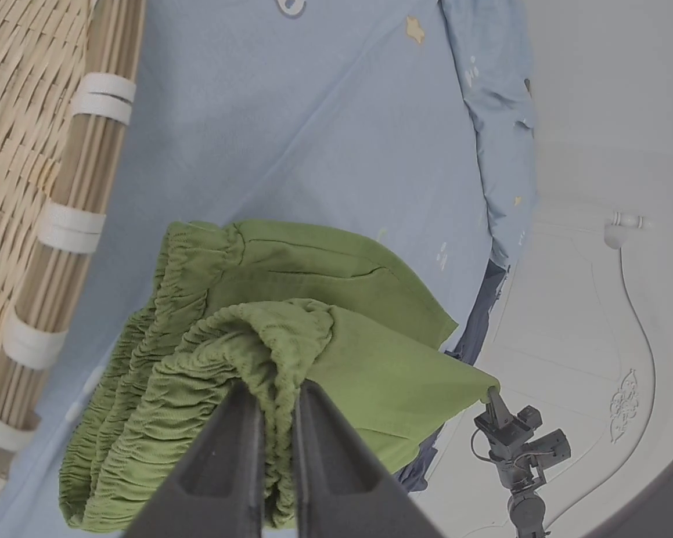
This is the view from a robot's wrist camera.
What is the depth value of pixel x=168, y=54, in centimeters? 9.6
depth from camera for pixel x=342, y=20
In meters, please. 0.174
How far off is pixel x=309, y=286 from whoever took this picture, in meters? 0.175
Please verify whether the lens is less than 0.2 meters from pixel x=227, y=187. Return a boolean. true
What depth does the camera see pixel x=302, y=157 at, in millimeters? 177
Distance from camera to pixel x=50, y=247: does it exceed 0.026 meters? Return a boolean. true
